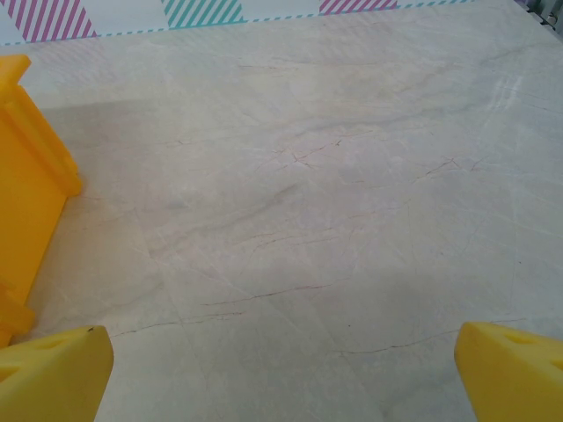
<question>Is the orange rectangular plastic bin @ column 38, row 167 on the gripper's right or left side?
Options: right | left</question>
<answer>left</answer>
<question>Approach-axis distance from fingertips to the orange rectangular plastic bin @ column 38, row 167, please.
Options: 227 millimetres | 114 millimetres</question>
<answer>114 millimetres</answer>
